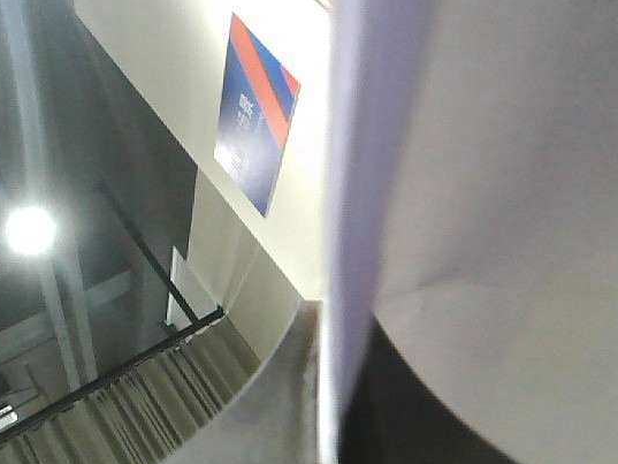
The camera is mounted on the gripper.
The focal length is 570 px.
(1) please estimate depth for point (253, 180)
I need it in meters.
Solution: Its depth is about 1.739 meters.
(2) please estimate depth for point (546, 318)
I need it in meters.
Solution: Its depth is about 0.302 meters.
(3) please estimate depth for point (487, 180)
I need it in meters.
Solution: Its depth is about 0.245 meters.
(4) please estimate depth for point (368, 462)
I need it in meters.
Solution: Its depth is about 0.070 meters.
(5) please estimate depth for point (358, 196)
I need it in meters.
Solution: Its depth is about 0.203 meters.
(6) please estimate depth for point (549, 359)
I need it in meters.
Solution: Its depth is about 0.326 meters.
